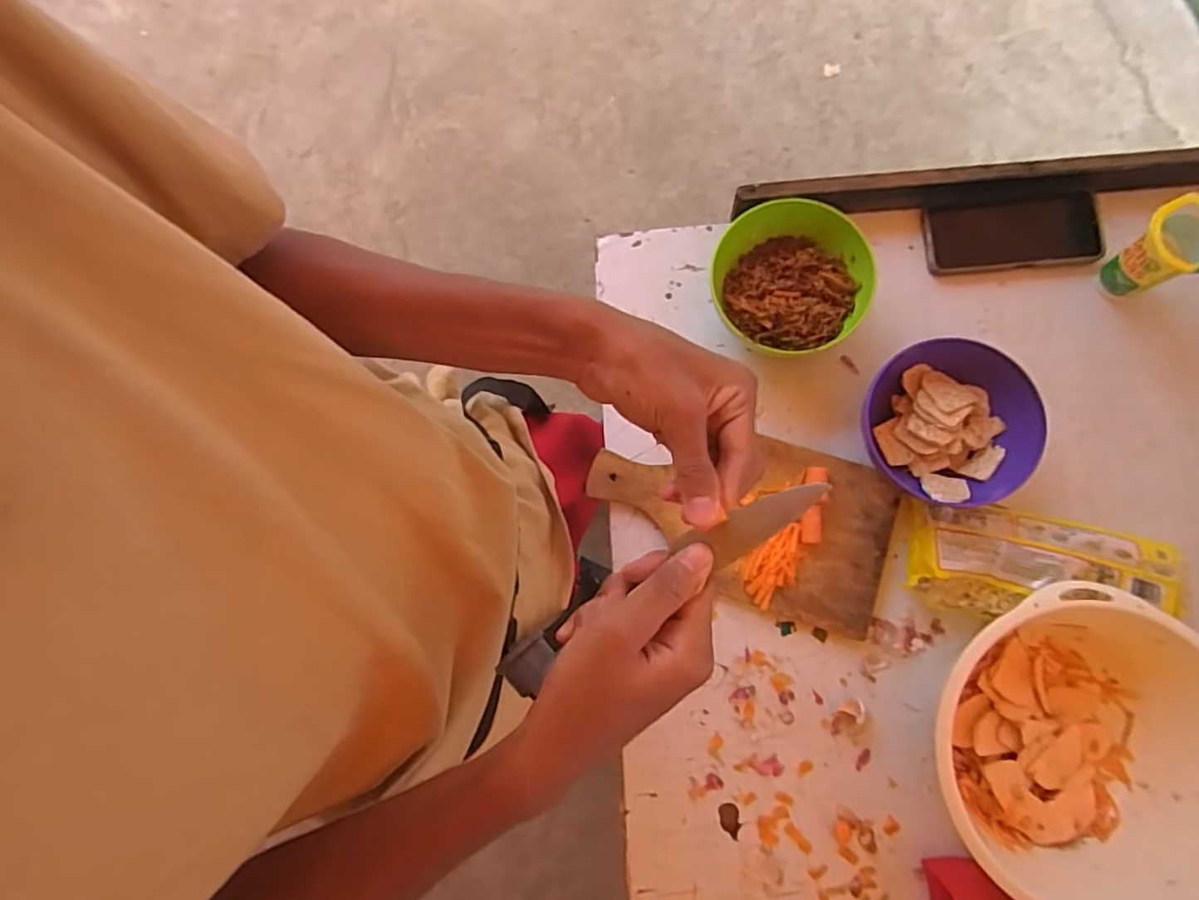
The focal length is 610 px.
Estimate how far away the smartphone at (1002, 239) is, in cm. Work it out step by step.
Edges: (924, 244), (1101, 227)
Actual size parallel to the image plane ≈ 18.2 cm
Size in the image = √((1101 − 924)² + (244 − 227)²) = 178 px
Depth = focal length × actual size ÷ size in the image = 610 × 18.2 ÷ 178 = 62.4 cm
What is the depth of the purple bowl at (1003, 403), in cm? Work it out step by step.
Edges: (860, 422), (1047, 422)
Actual size parallel to the image plane ≈ 17.6 cm
Size in the image = 1047 − 860 = 187 px
Depth = focal length × actual size ÷ size in the image = 610 × 17.6 ÷ 187 = 57.4 cm
